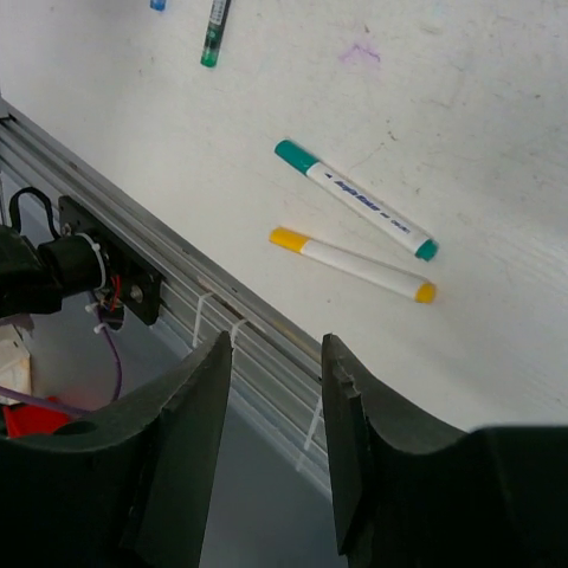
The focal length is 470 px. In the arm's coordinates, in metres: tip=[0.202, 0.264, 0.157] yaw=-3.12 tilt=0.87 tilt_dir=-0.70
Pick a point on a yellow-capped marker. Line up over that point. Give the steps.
Yellow-capped marker: at (408, 284)
Going straight down, the gripper lands at: (461, 253)
Error right in the picture ≈ -0.024 m
Error up in the picture ≈ -0.021 m
Picture right, in the arm's axes = (cos(yaw), sin(yaw)) = (cos(-3.12), sin(-3.12)) = (-1.000, -0.022)
Picture up, in the arm's axes = (-sin(yaw), cos(yaw)) = (0.022, -1.000)
Move = error right · picture right + error up · picture up = -0.024 · (-1.000, -0.022) + (-0.021) · (0.022, -1.000) = (0.024, 0.022) m
Target = tip + move = (0.202, 0.264) + (0.024, 0.022) = (0.226, 0.286) m
Distance to move = √(0.024² + 0.022²) = 0.033 m
Lined up to begin with (within 0.02 m)? 0.033 ≥ 0.02, so no
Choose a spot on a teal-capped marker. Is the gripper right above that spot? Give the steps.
Teal-capped marker: at (356, 198)
Going straight down, the gripper lands at: (461, 253)
Error right in the picture ≈ -0.062 m
Error up in the picture ≈ 0.024 m
Picture right, in the arm's axes = (cos(yaw), sin(yaw)) = (cos(-3.12), sin(-3.12)) = (-1.000, -0.022)
Picture up, in the arm's axes = (-sin(yaw), cos(yaw)) = (0.022, -1.000)
Move = error right · picture right + error up · picture up = -0.062 · (-1.000, -0.022) + 0.024 · (0.022, -1.000) = (0.063, -0.023) m
Target = tip + move = (0.202, 0.264) + (0.063, -0.023) = (0.265, 0.241) m
Distance to move = √(0.063² + (-0.023)²) = 0.067 m
Lined up (within 0.02 m)? 0.067 ≥ 0.02, so no
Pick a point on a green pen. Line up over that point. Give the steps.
Green pen: at (217, 23)
Going straight down, the gripper lands at: (461, 253)
Error right in the picture ≈ -0.177 m
Error up in the picture ≈ 0.128 m
Picture right, in the arm's axes = (cos(yaw), sin(yaw)) = (cos(-3.12), sin(-3.12)) = (-1.000, -0.022)
Picture up, in the arm's axes = (-sin(yaw), cos(yaw)) = (0.022, -1.000)
Move = error right · picture right + error up · picture up = -0.177 · (-1.000, -0.022) + 0.128 · (0.022, -1.000) = (0.180, -0.124) m
Target = tip + move = (0.202, 0.264) + (0.180, -0.124) = (0.382, 0.140) m
Distance to move = √(0.180² + (-0.124)²) = 0.219 m
Lined up to begin with (within 0.02 m)? 0.219 ≥ 0.02, so no
